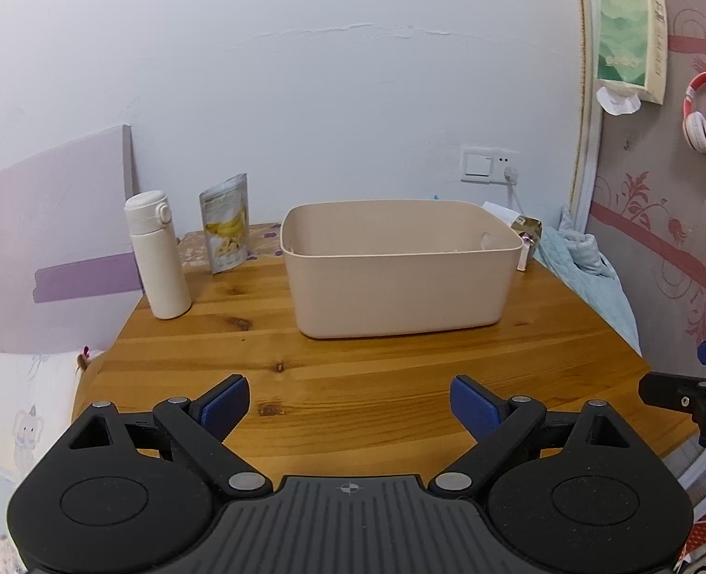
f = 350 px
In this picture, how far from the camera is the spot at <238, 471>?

The range from the camera to the spot at <238, 471> is 6.3 centimetres.

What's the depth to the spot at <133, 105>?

Seen from the camera, the spot at <133, 105> lies at a depth of 60.1 centimetres.

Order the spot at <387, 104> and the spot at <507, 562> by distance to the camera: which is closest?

Of the spot at <387, 104> and the spot at <507, 562>, the shallower in depth is the spot at <507, 562>.

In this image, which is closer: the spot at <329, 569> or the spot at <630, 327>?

Between the spot at <329, 569> and the spot at <630, 327>, the one closer to the camera is the spot at <329, 569>.

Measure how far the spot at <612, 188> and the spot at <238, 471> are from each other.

The estimated distance from the spot at <238, 471> to the spot at <612, 188> is 105.7 centimetres.

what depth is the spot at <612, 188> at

From the lens, the spot at <612, 188> is about 74.5 centimetres away.

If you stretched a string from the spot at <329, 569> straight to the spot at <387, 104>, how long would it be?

Taking depth into account, the spot at <329, 569> and the spot at <387, 104> are 81.7 centimetres apart.

